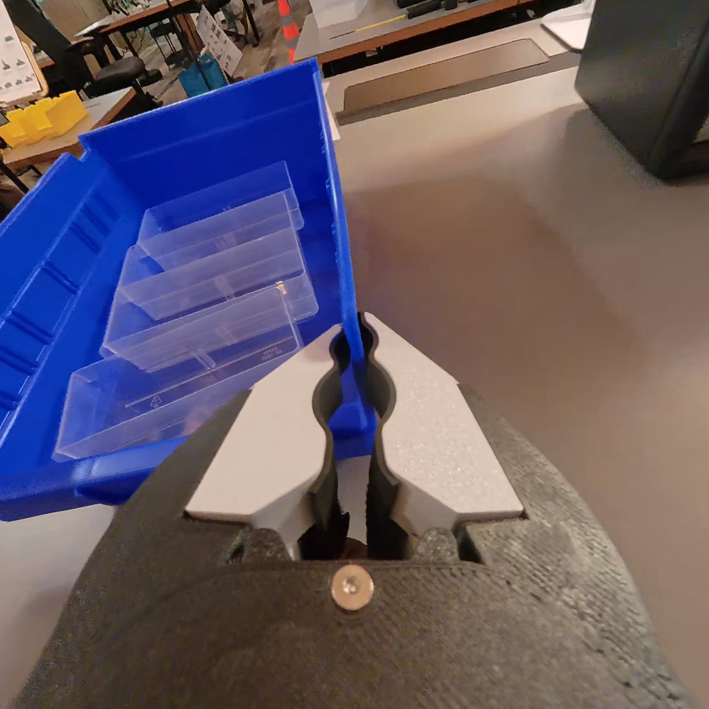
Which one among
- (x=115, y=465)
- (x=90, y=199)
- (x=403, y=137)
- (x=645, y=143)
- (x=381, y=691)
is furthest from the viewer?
(x=403, y=137)

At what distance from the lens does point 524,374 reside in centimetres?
19.1

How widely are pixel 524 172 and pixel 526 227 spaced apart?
75 millimetres

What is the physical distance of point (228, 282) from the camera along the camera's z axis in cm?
27.0

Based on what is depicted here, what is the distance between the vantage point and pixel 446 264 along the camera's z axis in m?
0.254

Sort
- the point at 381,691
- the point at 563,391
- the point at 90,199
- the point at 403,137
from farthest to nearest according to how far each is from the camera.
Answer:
the point at 403,137 → the point at 90,199 → the point at 563,391 → the point at 381,691

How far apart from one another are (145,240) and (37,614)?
261 mm

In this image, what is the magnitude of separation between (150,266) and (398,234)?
0.703ft

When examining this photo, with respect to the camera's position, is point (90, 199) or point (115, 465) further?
point (90, 199)

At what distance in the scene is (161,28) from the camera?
12.710 ft

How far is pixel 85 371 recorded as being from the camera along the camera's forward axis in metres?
0.214

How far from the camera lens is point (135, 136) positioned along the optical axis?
297mm

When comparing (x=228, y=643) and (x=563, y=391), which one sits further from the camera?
(x=563, y=391)

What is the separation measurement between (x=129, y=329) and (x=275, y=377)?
0.668 feet

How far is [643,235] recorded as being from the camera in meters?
0.229

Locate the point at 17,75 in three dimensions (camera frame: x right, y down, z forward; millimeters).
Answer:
(-1826, -1515, 1841)

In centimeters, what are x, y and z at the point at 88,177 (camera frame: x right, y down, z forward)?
(-22.2, -14.8, 28.4)

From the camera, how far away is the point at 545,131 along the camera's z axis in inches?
12.83

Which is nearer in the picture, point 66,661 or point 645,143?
point 66,661

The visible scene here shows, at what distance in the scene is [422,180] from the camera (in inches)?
12.77

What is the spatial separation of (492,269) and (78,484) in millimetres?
263

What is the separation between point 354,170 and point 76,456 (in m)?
0.345

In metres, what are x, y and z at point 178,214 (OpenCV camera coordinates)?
(-0.172, -0.137, 0.333)
